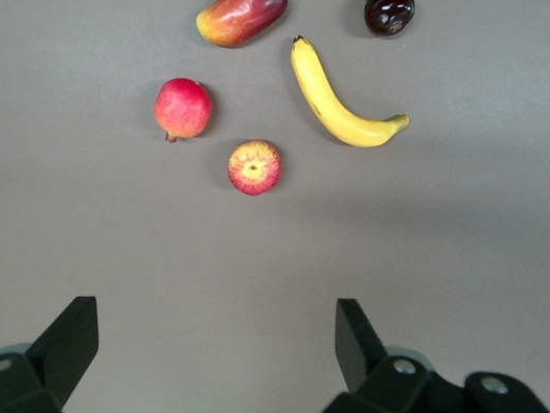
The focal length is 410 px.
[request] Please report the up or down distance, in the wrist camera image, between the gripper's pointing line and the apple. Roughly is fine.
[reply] 3 cm up
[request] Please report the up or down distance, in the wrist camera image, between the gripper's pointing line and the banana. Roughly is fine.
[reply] 11 cm up
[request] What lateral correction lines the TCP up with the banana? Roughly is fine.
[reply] 14 cm right
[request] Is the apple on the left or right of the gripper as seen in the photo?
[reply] Right
